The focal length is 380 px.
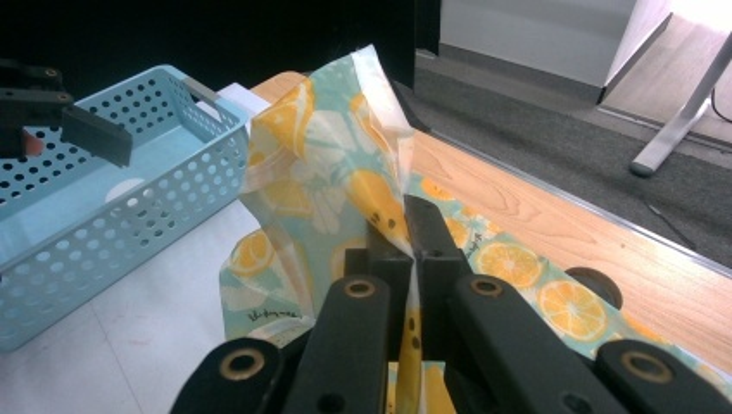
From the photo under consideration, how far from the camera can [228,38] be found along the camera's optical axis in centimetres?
105.0

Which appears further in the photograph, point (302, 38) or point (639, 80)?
point (639, 80)

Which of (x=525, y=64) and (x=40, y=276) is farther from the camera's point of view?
(x=525, y=64)

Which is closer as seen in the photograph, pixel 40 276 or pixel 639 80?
pixel 40 276

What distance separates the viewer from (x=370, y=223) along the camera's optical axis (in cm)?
9.3

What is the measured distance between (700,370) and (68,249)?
1.574ft

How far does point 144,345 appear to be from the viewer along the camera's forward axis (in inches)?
12.29

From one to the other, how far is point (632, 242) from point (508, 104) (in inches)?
50.78

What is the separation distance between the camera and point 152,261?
369 millimetres

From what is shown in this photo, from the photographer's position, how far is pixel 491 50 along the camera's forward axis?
63.97 inches

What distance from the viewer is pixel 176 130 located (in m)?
0.515

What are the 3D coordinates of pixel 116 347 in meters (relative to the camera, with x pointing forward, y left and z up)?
(0.313, 0.209, -0.119)

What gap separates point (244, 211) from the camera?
40.1cm

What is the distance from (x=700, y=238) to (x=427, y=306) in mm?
1301

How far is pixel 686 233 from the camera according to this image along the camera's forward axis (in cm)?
102.9

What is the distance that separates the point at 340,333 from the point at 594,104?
1.696 metres

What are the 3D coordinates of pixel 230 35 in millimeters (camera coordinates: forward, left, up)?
(1048, 378, 481)
